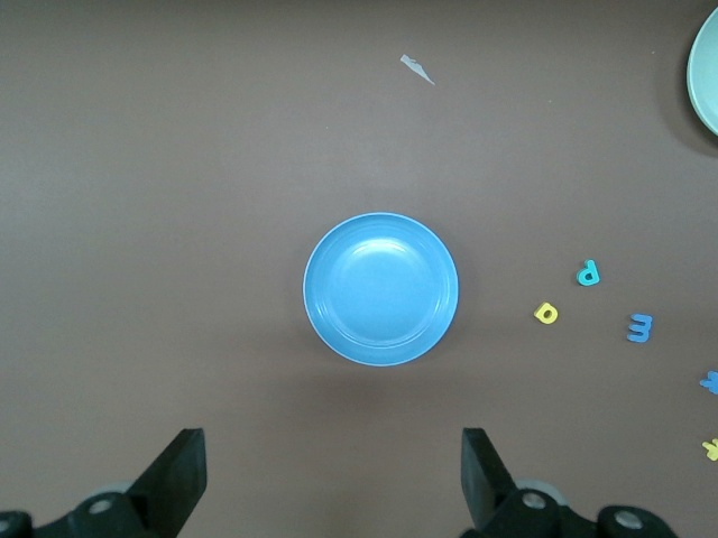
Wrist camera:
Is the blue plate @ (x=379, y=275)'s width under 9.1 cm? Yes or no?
no

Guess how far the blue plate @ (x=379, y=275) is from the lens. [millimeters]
571 mm or so.

